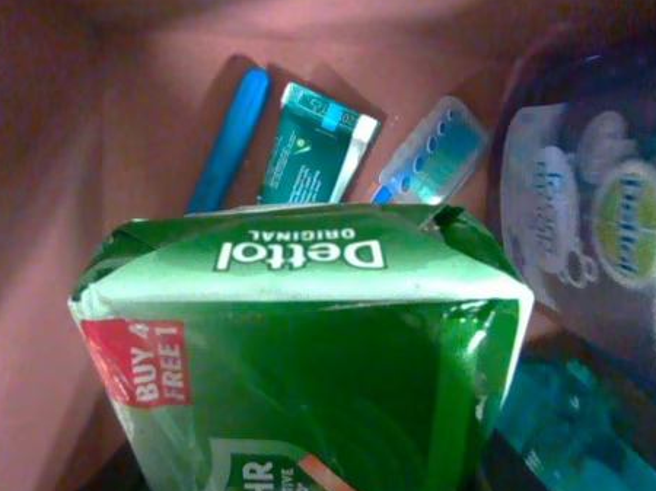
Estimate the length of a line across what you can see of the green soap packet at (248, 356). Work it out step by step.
Real size ≈ 5.1 cm
Endpoints: (92, 356), (516, 356)
Size in the image = 516 − 92 = 424 px
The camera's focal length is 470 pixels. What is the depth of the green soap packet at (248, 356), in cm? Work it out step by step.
Distance = focal length × real size ÷ size in the image = 470 × 5.1 ÷ 424 = 5.7 cm
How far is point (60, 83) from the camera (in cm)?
14.5
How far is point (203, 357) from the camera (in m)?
0.057
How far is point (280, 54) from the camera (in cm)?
16.9
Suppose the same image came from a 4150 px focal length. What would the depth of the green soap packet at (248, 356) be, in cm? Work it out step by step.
Distance = focal length × real size ÷ size in the image = 4150 × 5.1 ÷ 424 = 49.9 cm
